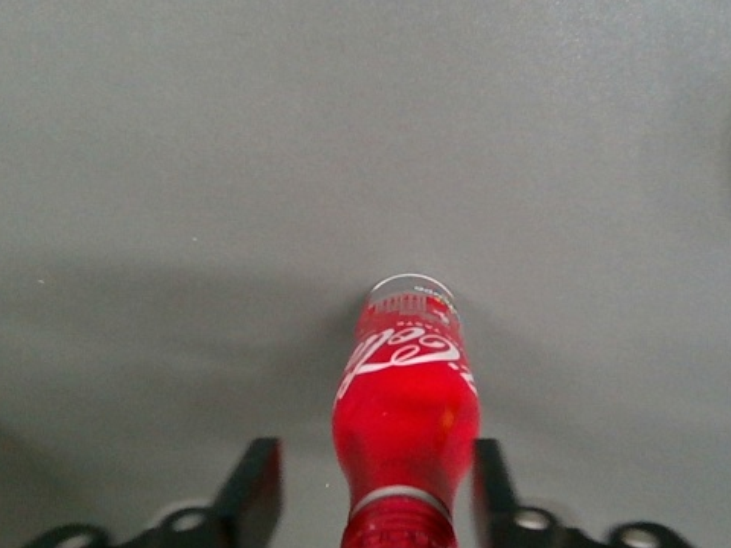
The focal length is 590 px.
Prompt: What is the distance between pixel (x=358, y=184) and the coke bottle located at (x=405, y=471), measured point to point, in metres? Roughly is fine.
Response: 0.17 m

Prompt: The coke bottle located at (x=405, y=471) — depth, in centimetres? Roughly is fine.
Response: 16 cm

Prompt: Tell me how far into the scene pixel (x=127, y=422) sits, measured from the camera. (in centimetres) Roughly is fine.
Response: 33 cm

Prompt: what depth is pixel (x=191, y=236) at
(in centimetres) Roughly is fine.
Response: 30 cm

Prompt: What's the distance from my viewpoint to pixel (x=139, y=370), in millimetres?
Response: 324 mm

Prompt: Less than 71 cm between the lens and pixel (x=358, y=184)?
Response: Yes

